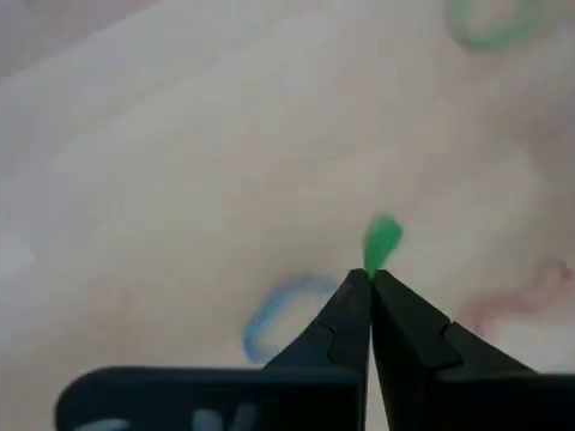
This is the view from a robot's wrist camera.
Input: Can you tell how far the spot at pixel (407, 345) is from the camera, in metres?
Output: 0.065 m
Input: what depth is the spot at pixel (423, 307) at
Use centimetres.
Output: 7.8 cm
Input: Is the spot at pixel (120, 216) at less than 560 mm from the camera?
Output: yes
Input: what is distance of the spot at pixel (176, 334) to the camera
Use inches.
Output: 9.0 in
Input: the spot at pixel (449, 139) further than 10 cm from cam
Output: yes
